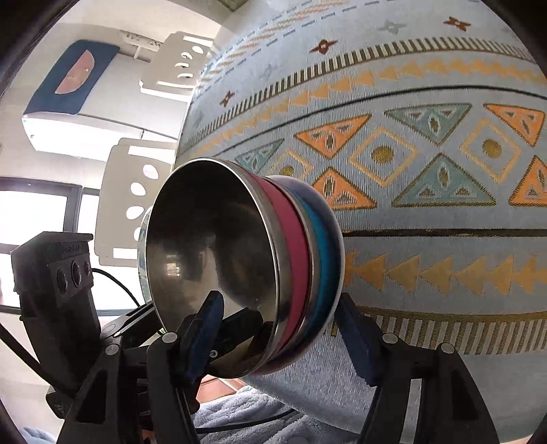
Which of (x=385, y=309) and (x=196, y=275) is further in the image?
(x=196, y=275)

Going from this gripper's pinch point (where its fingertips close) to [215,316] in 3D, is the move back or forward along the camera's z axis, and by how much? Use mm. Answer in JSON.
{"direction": "back", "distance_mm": 31}

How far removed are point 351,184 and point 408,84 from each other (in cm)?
11.8

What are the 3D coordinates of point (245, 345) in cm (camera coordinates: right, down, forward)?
(-1.9, 6.4, 11.6)

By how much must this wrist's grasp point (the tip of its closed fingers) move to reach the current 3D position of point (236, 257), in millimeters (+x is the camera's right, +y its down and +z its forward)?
(-31, -25, 28)

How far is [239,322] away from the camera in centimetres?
11.1

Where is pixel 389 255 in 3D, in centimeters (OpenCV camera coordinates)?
(8.2, 1.1, 13.7)

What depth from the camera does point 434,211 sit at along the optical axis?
0.116 m

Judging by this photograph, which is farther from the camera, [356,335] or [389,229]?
[389,229]

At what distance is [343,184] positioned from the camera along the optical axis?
165 millimetres

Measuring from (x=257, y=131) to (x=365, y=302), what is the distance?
0.750 feet

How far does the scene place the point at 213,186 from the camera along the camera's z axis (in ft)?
0.447

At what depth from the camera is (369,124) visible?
14.9cm

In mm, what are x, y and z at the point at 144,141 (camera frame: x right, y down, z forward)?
(-375, -283, 463)

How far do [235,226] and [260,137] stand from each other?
0.144 m

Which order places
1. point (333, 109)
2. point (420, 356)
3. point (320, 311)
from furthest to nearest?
point (333, 109) > point (320, 311) > point (420, 356)

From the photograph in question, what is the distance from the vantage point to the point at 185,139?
0.401 metres

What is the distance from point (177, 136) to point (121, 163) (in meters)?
0.667

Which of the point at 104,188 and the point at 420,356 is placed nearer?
the point at 420,356

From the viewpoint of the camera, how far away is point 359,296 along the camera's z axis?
0.488ft

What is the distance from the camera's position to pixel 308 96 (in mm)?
193

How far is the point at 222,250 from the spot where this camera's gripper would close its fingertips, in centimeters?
6.0

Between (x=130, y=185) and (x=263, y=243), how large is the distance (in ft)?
1.694

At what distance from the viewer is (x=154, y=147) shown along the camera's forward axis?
484 mm

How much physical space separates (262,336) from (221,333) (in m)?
0.027

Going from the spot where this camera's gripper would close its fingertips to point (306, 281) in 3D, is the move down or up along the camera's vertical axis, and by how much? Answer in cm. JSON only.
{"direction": "up", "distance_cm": 1.8}

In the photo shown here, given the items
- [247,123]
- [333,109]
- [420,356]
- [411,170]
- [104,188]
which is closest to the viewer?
[420,356]
